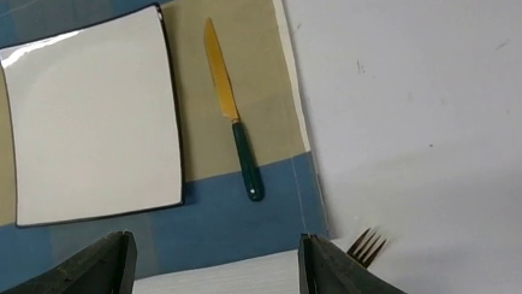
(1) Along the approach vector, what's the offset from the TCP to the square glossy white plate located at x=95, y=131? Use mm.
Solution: Approx. 303 mm
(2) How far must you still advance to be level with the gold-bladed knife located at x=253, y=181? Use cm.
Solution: Approx. 22.5 cm
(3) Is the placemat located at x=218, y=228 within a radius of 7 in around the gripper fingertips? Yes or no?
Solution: No
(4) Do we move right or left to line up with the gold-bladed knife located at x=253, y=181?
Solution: Right
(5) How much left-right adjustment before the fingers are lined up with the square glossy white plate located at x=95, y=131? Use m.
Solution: 0.151 m to the left
